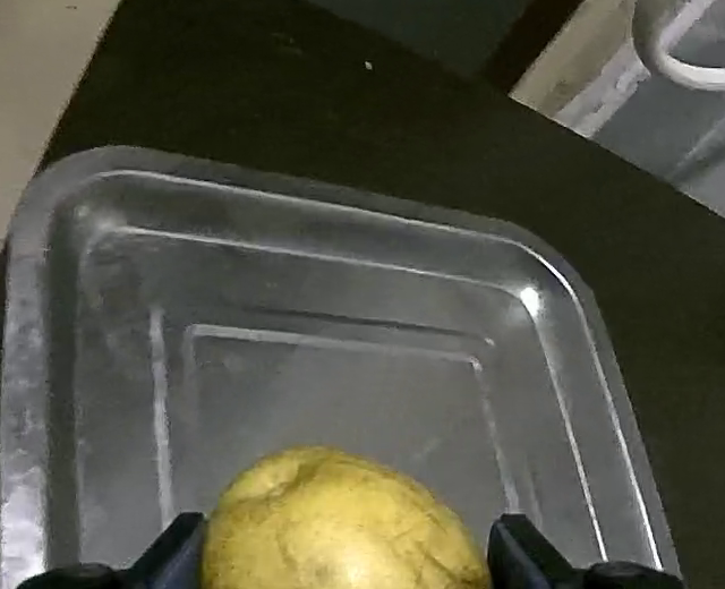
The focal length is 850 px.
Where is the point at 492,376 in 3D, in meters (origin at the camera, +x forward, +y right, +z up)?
(0.286, 0.044, -0.028)

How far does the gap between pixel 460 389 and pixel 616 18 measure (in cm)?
49.6

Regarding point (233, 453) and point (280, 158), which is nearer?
point (233, 453)

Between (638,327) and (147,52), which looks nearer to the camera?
(147,52)

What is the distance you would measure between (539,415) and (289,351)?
93 millimetres

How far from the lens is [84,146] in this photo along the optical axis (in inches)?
10.17

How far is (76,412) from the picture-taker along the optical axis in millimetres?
206

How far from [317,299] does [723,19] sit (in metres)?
0.52

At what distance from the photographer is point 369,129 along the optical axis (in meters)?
0.34

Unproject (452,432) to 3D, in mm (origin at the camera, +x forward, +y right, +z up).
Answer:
(264, 29, -43)

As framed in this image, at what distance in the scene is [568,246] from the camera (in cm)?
35.8

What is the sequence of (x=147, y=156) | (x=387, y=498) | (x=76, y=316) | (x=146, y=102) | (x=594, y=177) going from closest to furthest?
(x=387, y=498)
(x=76, y=316)
(x=147, y=156)
(x=146, y=102)
(x=594, y=177)

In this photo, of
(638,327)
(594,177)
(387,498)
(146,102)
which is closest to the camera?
(387,498)

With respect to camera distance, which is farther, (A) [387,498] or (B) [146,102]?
(B) [146,102]

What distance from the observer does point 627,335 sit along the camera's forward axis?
0.34 m

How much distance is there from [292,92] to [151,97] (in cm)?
6.3

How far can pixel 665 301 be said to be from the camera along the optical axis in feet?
1.22

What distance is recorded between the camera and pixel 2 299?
21.1 cm

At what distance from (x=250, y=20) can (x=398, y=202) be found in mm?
114

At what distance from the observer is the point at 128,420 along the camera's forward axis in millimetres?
213

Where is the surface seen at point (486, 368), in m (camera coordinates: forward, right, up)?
(0.286, 0.042, -0.025)

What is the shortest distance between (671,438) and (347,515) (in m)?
0.23

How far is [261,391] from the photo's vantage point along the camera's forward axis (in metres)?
0.24
